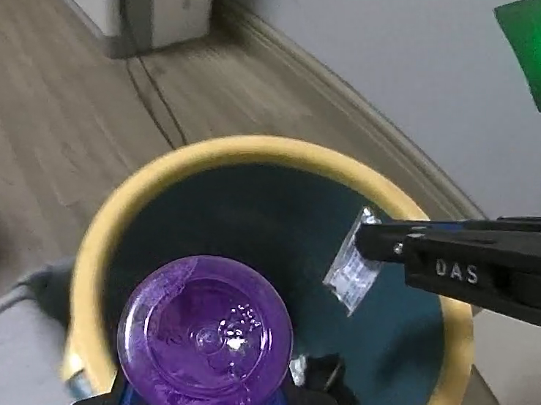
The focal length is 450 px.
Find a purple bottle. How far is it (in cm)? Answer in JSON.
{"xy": [203, 338], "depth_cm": 9.9}
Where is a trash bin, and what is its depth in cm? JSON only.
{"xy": [391, 364], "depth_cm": 34.5}
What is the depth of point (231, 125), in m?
0.74
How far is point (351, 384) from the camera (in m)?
0.41
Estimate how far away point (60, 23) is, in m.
0.91
